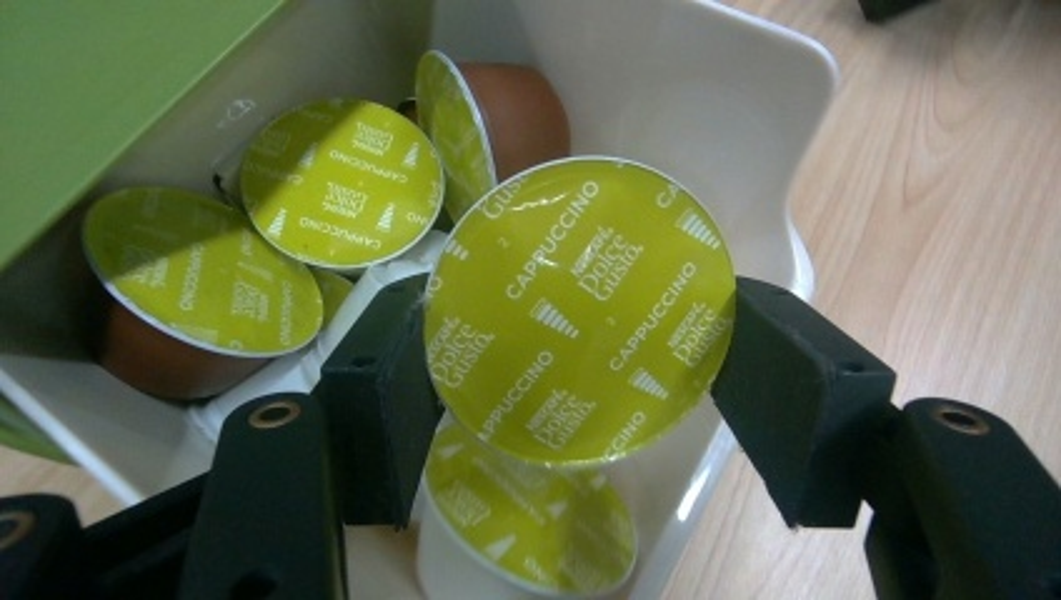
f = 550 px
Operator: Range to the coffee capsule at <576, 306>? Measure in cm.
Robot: Estimated at 8.8 centimetres.
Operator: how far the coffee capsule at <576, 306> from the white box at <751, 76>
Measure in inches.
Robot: Close to 3.1 inches.
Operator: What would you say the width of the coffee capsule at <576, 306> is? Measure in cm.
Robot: About 5.2 centimetres, judging by the image.
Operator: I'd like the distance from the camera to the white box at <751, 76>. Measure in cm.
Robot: It's 12.6 centimetres away.
